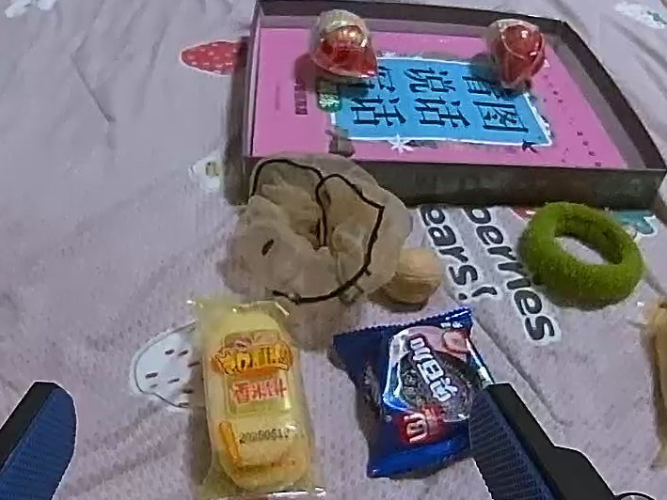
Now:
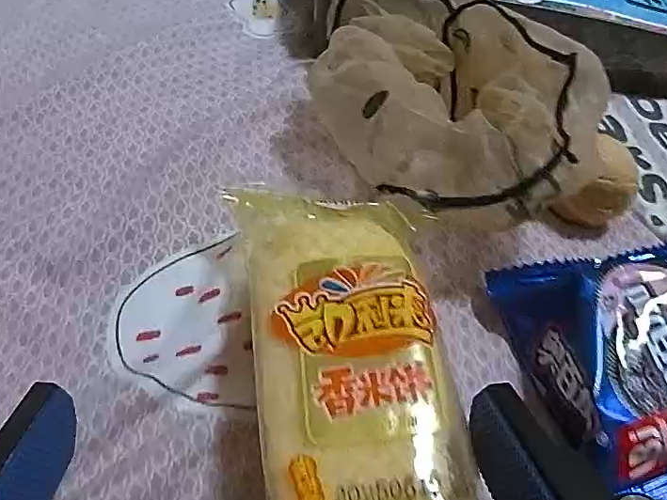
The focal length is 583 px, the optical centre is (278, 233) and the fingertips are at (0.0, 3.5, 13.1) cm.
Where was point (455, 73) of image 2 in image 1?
[324, 217]
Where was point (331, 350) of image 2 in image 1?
[239, 374]
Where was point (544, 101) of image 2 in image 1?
[362, 238]
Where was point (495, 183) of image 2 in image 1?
[328, 288]
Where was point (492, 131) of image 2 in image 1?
[331, 258]
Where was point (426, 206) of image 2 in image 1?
[293, 302]
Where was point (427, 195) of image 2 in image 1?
[294, 296]
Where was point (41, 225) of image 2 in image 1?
[88, 318]
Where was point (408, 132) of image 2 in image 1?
[287, 261]
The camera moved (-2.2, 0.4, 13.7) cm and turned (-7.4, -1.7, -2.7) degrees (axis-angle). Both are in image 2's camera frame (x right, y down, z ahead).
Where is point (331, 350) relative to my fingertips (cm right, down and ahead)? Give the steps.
In image 1: (239, 374)
Lens distortion: small
Corrected for the turn = (239, 374) rotated by (7.4, 1.7, 2.7) degrees = (252, 295)
Parallax in x = 252 - 331 = -79 px
Pixels from centre = 252 - 278 = -26 px
Depth = (focal length * move right - pixels from centre * move ahead) / parallax = (583 * (-2.2) - (-26) * 13.7) / (-79) = (-1282.6 - (-356.2)) / (-79) = -926.4 / (-79) = 11.7 cm
Right of the camera = (x - centre x) * depth / focal length = (331 - 278) * 11.7 / 583 = 1.1 cm
Down from the camera = (y - centre y) * depth / focal length = (350 - 233) * 11.7 / 583 = 2.3 cm
From the fingertips = (right, down, depth) - fingertips = (1.1, 2.3, 11.7) - (0.0, 3.5, 13.1) = (1.1, -1.2, -1.4) cm
If I closed now, would that point be between the fingertips? maybe
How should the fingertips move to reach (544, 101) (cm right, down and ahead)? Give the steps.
In image 1: (362, 238)
Lens distortion: too large to triangulate
Depth ≈ 14.7 cm
Right of the camera ≈ 7.4 cm
Down from the camera ≈ -3.7 cm
From the fingertips = (right, down, depth) - fingertips = (7.4, -3.7, 14.7) - (0.0, 3.5, 13.1) = (7.4, -7.2, 1.6) cm
If I closed now, would that point be between the fingertips? no
